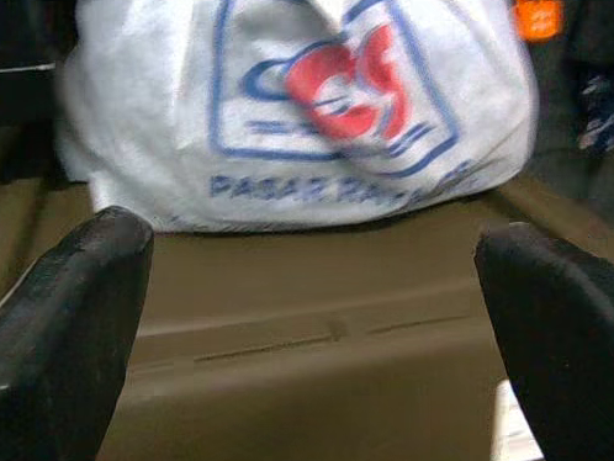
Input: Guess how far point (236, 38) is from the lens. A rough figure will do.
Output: 11 in
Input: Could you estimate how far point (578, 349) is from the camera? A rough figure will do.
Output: 3 in
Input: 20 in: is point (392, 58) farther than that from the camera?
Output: no
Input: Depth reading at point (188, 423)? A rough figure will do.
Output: 8 in
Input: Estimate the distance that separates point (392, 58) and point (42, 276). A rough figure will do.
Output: 10 in
